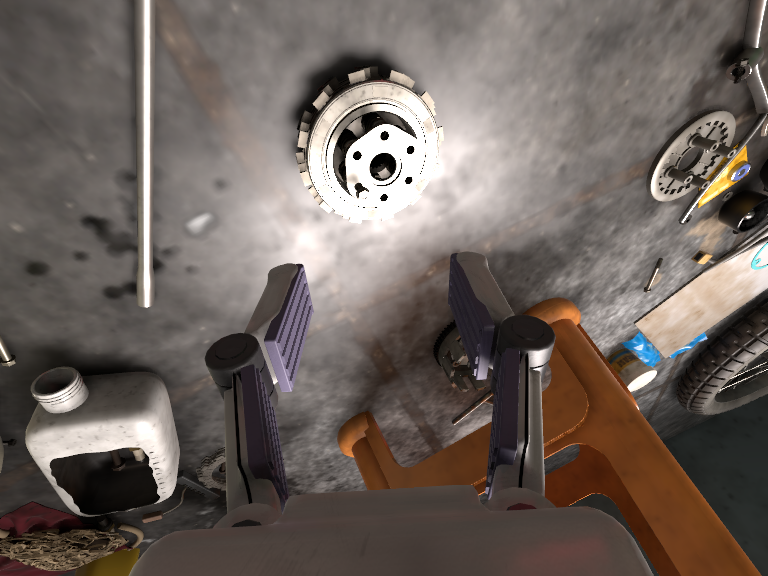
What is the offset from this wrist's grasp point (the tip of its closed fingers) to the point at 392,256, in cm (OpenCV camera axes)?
(1.1, -3.9, 24.4)

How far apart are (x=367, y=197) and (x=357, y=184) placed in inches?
0.64

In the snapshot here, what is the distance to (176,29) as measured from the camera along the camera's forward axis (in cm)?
21.6

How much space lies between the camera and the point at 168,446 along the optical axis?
38.7 centimetres

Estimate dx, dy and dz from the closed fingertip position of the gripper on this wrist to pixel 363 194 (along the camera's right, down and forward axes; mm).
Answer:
(-13, -72, 119)

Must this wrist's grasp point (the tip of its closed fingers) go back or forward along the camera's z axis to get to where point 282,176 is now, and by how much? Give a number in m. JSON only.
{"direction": "forward", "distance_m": 0.155}

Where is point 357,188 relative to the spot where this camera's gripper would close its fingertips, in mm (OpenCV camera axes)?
(-18, -78, 125)

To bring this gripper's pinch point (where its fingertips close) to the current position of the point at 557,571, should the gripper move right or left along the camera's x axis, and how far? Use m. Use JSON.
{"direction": "right", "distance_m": 0.023}

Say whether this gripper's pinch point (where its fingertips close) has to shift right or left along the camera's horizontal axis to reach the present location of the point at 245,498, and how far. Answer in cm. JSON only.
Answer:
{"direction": "left", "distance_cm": 2.7}

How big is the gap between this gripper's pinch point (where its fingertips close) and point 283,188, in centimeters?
20.2

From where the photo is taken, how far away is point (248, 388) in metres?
0.089

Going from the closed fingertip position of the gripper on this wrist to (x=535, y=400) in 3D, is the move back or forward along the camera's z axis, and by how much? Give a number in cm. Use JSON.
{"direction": "back", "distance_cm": 4.7}

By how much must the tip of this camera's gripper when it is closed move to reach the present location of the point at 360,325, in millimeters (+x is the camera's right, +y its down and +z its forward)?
(-27, 41, 297)

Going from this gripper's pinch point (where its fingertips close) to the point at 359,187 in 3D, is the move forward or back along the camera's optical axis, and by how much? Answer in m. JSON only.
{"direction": "forward", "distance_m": 0.124}

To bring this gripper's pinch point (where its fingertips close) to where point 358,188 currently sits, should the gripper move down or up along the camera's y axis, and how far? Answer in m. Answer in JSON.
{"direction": "up", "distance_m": 0.077}

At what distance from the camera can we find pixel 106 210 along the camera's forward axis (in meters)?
0.267

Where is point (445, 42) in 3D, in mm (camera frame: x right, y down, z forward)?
(46, -185, 266)

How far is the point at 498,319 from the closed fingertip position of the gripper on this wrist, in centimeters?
4.7
